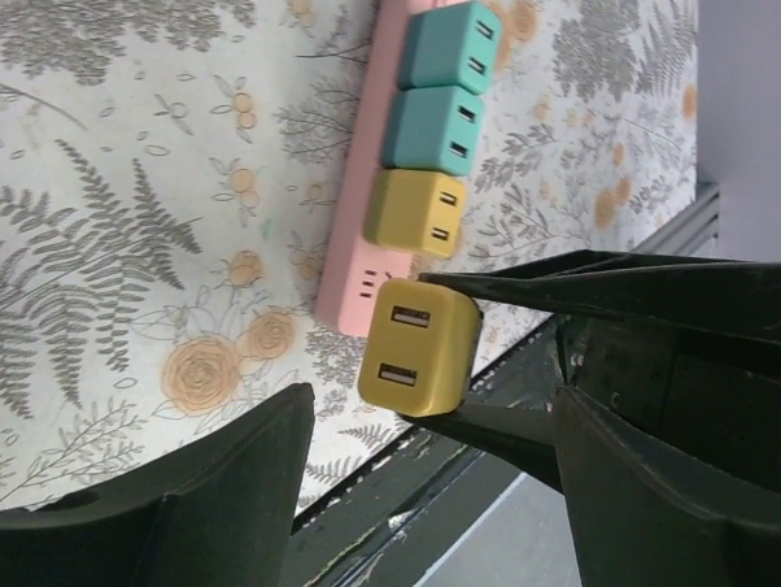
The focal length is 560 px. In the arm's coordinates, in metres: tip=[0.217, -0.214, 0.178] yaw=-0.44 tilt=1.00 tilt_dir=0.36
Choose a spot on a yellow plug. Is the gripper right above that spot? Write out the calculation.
Yellow plug: pixel (424, 325)
Going straight down, the gripper lands at: (355, 362)
Gap right in the picture ≈ 0.015 m
Gap up in the picture ≈ 0.012 m
Picture right, in the arm's axes = (cos(yaw), sin(yaw)) = (cos(-0.44), sin(-0.44)) = (0.905, -0.426)
Picture up, in the arm's axes = (-sin(yaw), cos(yaw)) = (0.426, 0.905)
Move = gap right × picture right + gap up × picture up = 0.015 × (0.905, -0.426) + 0.012 × (0.426, 0.905) = (0.019, 0.004) m
Goal = tip + move = (0.217, -0.214) + (0.019, 0.004) = (0.236, -0.210) m
Distance to move = √(0.019² + 0.004²) = 0.019 m
Lined up (within 0.02 m)? 0.019 < 0.02, so yes
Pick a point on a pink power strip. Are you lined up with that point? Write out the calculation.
Pink power strip: pixel (363, 265)
Going straight down, the gripper lands at: (355, 362)
Gap right in the picture ≈ 0.093 m
Gap up in the picture ≈ 0.011 m
Picture right, in the arm's axes = (cos(yaw), sin(yaw)) = (cos(-0.44), sin(-0.44)) = (0.905, -0.426)
Picture up, in the arm's axes = (-sin(yaw), cos(yaw)) = (0.426, 0.905)
Move = gap right × picture right + gap up × picture up = 0.093 × (0.905, -0.426) + 0.011 × (0.426, 0.905) = (0.089, -0.030) m
Goal = tip + move = (0.217, -0.214) + (0.089, -0.030) = (0.306, -0.244) m
Distance to move = √(0.089² + (-0.030)²) = 0.094 m
Lined up (within 0.02 m)? 0.094 ≥ 0.02, so no
